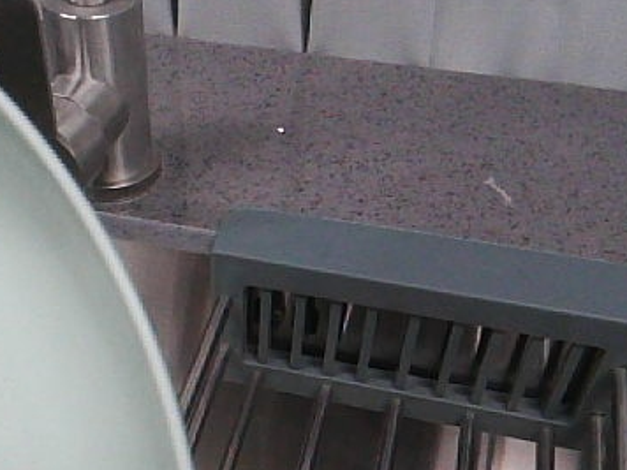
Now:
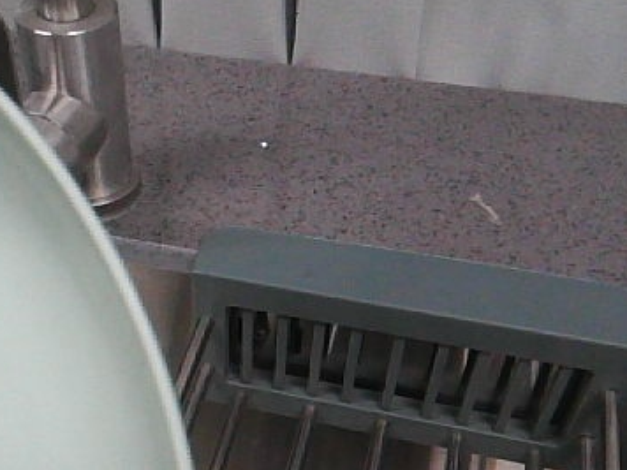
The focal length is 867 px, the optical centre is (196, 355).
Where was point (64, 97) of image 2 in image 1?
[87, 80]
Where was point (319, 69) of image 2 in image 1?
[334, 57]
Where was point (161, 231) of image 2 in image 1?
[181, 213]
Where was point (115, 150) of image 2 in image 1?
[136, 134]
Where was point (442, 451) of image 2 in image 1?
[455, 430]
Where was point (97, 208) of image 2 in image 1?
[115, 194]
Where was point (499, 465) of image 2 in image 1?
[510, 444]
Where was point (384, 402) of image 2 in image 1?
[399, 381]
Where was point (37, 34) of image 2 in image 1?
[63, 17]
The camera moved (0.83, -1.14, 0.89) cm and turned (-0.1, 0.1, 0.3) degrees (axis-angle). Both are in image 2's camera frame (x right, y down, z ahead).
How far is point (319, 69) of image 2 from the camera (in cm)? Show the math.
Match in image 1: (334, 57)
Lens distortion: small
Corrected for the turn = (334, 57) rotated by (0.1, -0.1, -0.3) degrees = (331, 55)
Disparity in y = 55 - 69 = -14 px
Pixels from centre = 55 - 355 = -300 px
Depth = (focal length * move down - pixels from centre * move ahead) / disparity = (867 * (-1.14) - (-300) * 0.89) / (-14) = (-988.38 - (-267)) / (-14) = -721.38 / (-14) = 51.5 cm
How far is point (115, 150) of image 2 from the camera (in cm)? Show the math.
Match in image 1: (136, 134)
Lens distortion: small
Corrected for the turn = (136, 134) rotated by (0.1, -0.1, -0.3) degrees = (133, 133)
Disparity in x = 133 - 115 = 18 px
Pixels from centre = 133 - 196 = -63 px
Depth = (focal length * move right - pixels from centre * move ahead) / disparity = (867 * 0.83 - (-63) * 0.89) / 18 = (719.61 - (-56.07)) / 18 = 775.68 / 18 = 43.1 cm
